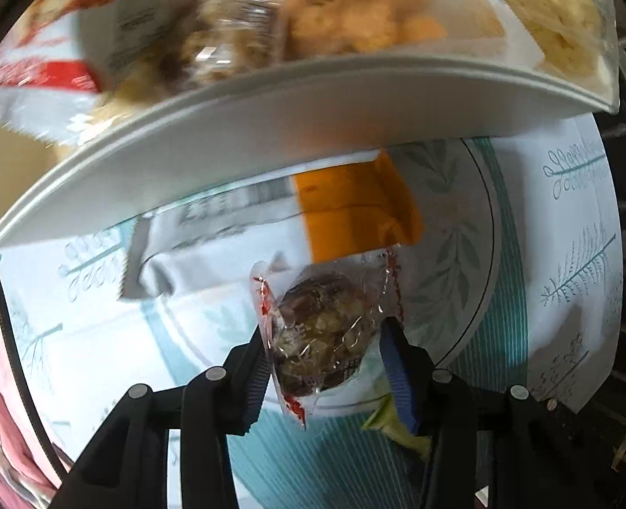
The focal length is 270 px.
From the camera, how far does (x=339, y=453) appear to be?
5.52 inches

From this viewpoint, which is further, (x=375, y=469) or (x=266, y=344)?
(x=375, y=469)

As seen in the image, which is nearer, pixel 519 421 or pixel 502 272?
pixel 519 421

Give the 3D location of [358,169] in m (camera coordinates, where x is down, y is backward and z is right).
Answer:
(-0.041, -0.126, 0.022)

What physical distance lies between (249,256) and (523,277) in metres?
0.168

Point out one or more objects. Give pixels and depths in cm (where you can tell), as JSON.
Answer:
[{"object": "clear-wrapped dark snack", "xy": [322, 332]}, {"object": "white packet", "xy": [221, 239], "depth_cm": 12.5}, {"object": "orange packet", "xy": [353, 217]}]

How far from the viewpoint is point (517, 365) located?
0.466ft

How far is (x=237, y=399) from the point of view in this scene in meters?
0.069

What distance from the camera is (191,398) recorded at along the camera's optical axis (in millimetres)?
64

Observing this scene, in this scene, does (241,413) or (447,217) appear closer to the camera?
(241,413)

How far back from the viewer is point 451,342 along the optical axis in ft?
0.453

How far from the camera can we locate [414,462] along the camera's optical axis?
14.3cm

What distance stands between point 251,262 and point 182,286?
40mm

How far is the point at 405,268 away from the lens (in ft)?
0.440

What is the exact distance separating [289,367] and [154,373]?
9.8 cm

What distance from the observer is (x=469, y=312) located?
13.8 cm

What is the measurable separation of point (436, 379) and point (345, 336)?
0.040 meters

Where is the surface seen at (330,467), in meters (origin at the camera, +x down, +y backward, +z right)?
(0.143, -0.141, 0.010)
